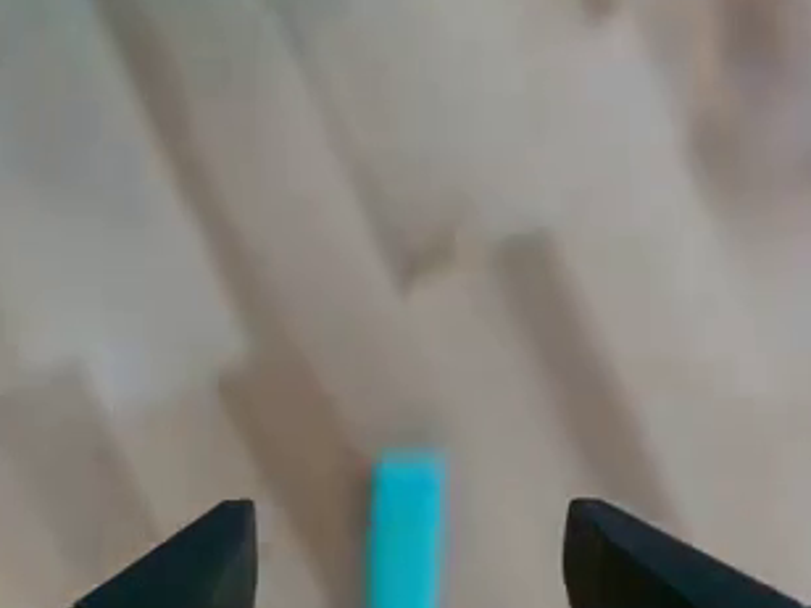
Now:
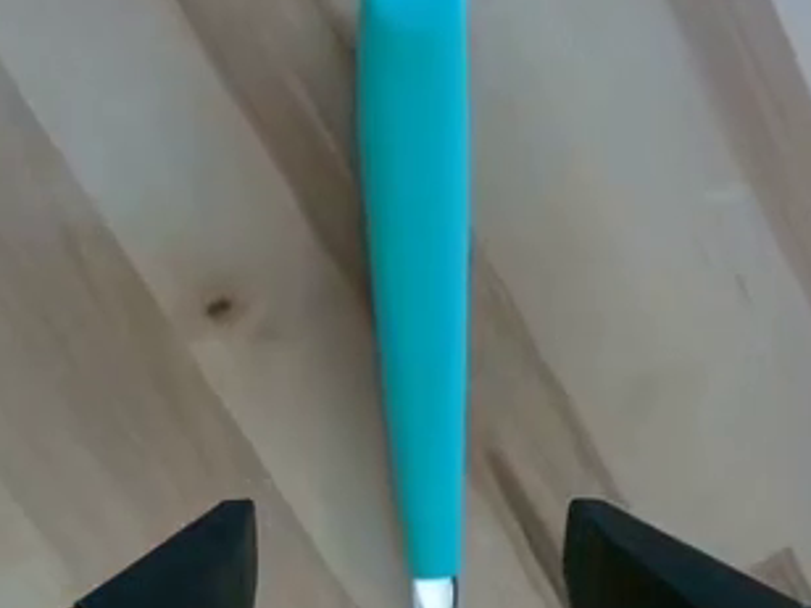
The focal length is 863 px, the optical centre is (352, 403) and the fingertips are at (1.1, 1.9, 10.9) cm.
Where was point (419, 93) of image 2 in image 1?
[405, 541]
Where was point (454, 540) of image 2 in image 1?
out of view
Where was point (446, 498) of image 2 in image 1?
out of view
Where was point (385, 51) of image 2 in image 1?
[386, 513]
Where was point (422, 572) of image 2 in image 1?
out of view
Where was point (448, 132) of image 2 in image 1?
[423, 566]
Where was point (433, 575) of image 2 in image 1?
out of view
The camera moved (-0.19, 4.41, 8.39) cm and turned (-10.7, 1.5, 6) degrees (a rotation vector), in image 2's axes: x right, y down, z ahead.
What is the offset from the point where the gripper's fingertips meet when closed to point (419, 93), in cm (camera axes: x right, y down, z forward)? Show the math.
In image 1: (405, 541)
Lens distortion: small
With the camera's turn undone = (405, 541) rotated by (10.7, -1.5, -6) degrees = (387, 374)
Disparity in y = 374 - 93 = 281 px
Pixels from centre = 374 - 403 = -29 px
Depth = (focal length * move down - pixels from centre * move ahead) / disparity = (863 * 4.41 - (-29) * 8.39) / 281 = (3805.83 - (-243.31)) / 281 = 4049.14 / 281 = 14.4 cm
Right of the camera = (x - centre x) * depth / focal length = (419 - 352) * 14.4 / 863 = 1.1 cm
Down from the camera = (y - centre y) * depth / focal length = (93 - 403) * 14.4 / 863 = -5.2 cm
From the fingertips = (right, down, depth) - fingertips = (1.1, -5.2, 14.4) - (1.1, 1.9, 10.9) = (0.0, -7.1, 3.5) cm
Would closing now pinch that exact spot? no
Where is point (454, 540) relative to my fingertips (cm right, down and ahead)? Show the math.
In image 1: out of view, so can't triangulate
Estimated depth ≈ 16.9 cm
Right of the camera = (x - centre x) * depth / focal length = (454 - 352) * 16.9 / 863 = 2.0 cm
Down from the camera = (y - centre y) * depth / focal length = (540 - 403) * 16.9 / 863 = 2.7 cm
From the fingertips = (right, down, depth) - fingertips = (2.0, 2.7, 16.9) - (1.1, 1.9, 10.9) = (0.9, 0.8, 6.0) cm
Would closing now pinch that exact spot? no
